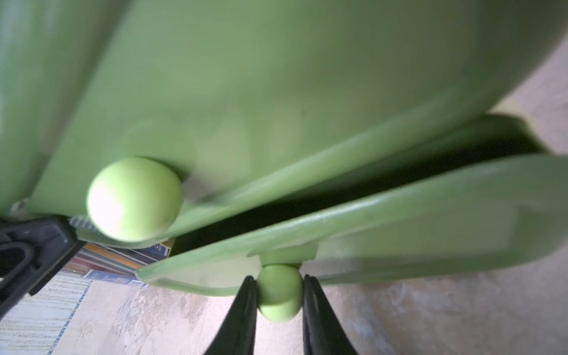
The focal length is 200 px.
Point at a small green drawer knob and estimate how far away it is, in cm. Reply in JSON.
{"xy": [135, 196], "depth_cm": 5.1}
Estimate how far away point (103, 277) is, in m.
0.236
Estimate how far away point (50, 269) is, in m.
0.093
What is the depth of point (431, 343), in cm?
9.0
